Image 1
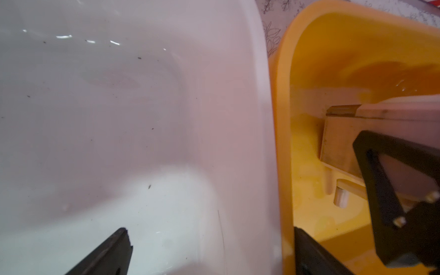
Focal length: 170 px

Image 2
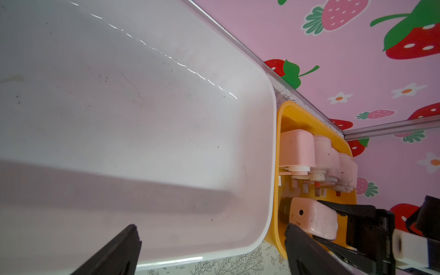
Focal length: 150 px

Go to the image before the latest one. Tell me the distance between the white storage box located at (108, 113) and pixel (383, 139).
19.3 cm.
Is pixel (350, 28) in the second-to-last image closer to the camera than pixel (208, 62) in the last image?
Yes.
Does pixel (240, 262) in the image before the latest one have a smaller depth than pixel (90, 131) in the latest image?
Yes.
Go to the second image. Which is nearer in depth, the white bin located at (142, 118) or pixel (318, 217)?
The white bin located at (142, 118).
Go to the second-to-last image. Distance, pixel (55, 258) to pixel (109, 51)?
13.3 cm.
